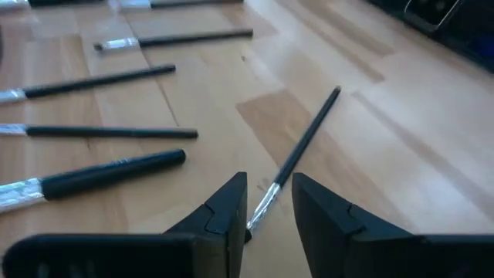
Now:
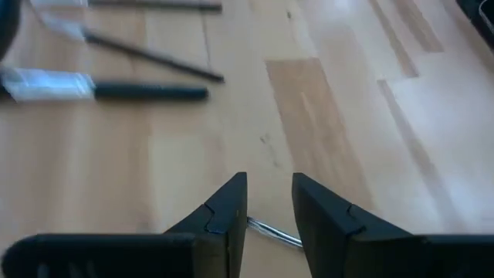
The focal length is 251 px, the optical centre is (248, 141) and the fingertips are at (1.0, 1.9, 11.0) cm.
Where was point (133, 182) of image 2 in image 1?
out of view
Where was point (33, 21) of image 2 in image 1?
out of view
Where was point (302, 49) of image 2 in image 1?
[266, 84]
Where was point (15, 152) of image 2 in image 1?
out of view
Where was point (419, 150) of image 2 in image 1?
[420, 144]
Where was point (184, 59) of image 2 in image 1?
[148, 126]
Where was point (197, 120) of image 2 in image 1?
[178, 185]
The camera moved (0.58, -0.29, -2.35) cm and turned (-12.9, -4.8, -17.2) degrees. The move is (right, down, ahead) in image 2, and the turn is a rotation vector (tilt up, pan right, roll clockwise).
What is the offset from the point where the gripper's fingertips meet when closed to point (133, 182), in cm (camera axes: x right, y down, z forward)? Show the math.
In image 1: out of view, so can't triangulate
Estimated depth ~ 14.6 cm
Right of the camera = (x - centre x) * depth / focal length = (133 - 248) * 14.6 / 251 = -6.7 cm
Down from the camera = (y - centre y) * depth / focal length = (182 - 141) * 14.6 / 251 = 2.4 cm
From the fingertips = (right, down, depth) - fingertips = (-6.7, 2.4, 14.6) - (1.0, 1.9, 11.0) = (-7.7, 0.5, 3.6) cm
Would closing now pinch that exact spot? no
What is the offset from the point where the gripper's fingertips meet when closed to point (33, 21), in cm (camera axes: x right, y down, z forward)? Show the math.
In image 1: out of view, so can't triangulate
Estimated depth ~ 18.1 cm
Right of the camera ~ -15.7 cm
Down from the camera ~ -8.8 cm
From the fingertips = (right, down, depth) - fingertips = (-15.7, -8.8, 18.1) - (1.0, 1.9, 11.0) = (-16.7, -10.7, 7.1) cm
Would closing now pinch that exact spot? no
